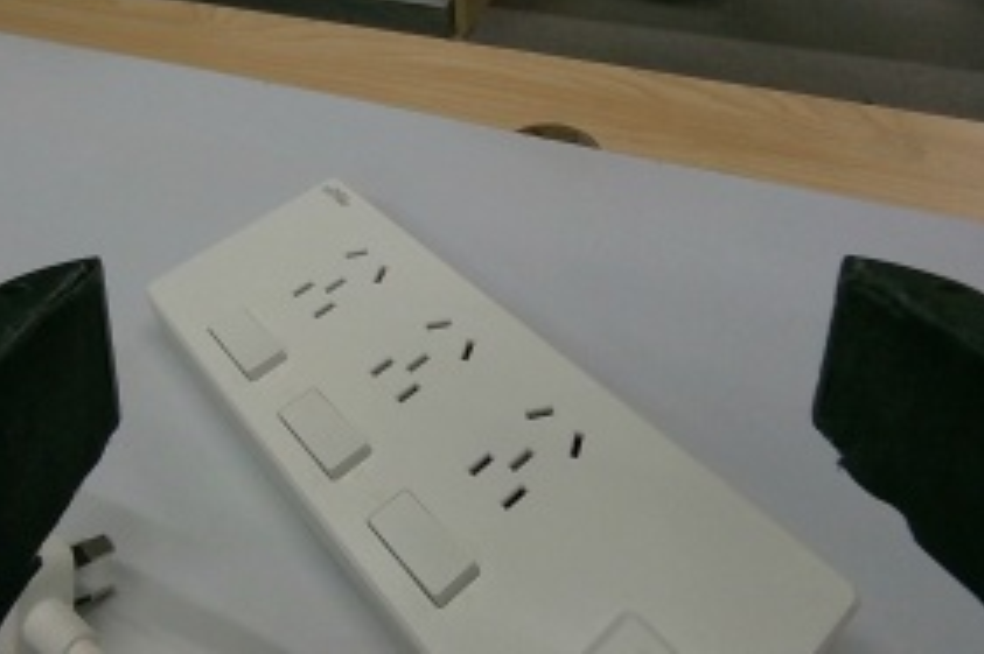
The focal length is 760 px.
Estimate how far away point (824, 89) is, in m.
1.339
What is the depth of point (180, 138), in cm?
37.0
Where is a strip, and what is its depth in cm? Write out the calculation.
Position in the image: (446, 428)
Edge pixels: (382, 600), (569, 364)
Size in the image = √((569 - 382)² + (600 - 364)²) = 301 px
Physical size ≈ 8.4 cm
Depth = focal length · physical size / size in the image = 760 · 8.4 / 301 = 21.2 cm
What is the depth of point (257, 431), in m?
0.219
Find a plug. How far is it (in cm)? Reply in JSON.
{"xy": [68, 585], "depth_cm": 19.0}
